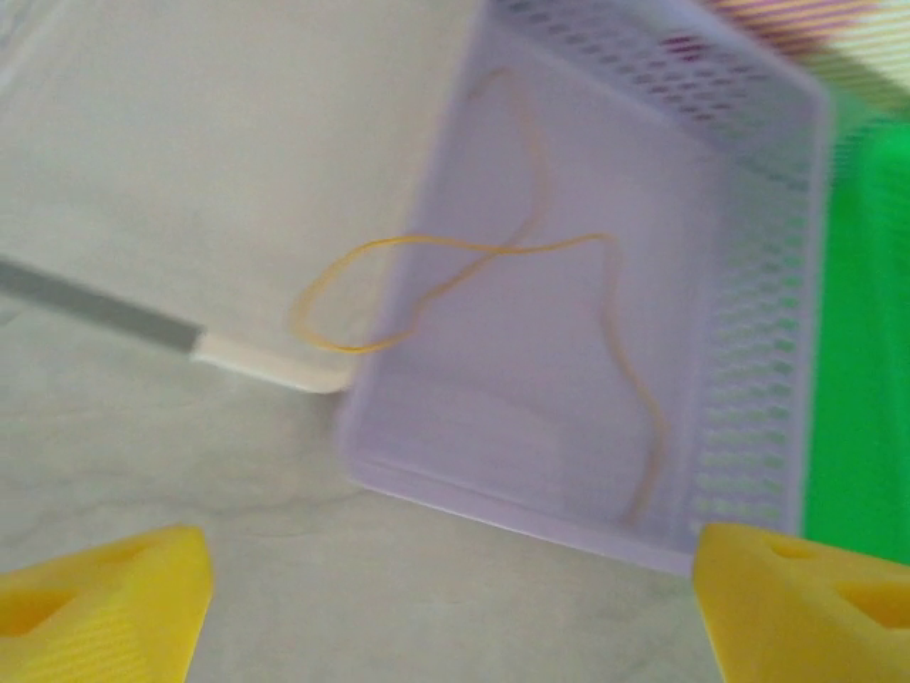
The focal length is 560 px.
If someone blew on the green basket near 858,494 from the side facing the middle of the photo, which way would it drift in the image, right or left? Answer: right
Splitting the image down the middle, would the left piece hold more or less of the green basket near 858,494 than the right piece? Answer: less
